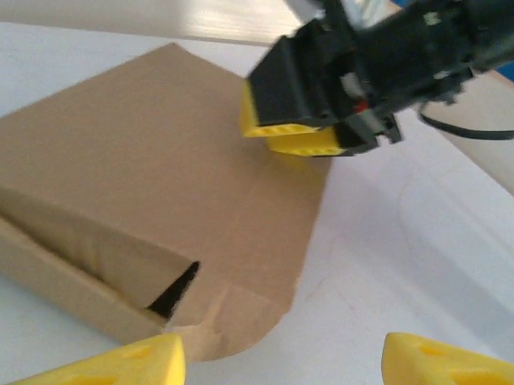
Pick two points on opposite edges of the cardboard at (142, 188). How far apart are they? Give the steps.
Actual size ≈ 19.8 cm
Opposite edges: (8, 115), (299, 274)
Size in the image = √((299 − 8)² + (274 − 115)²) = 332 px
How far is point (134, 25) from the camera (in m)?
0.546
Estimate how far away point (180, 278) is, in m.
0.192
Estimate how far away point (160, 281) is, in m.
0.195
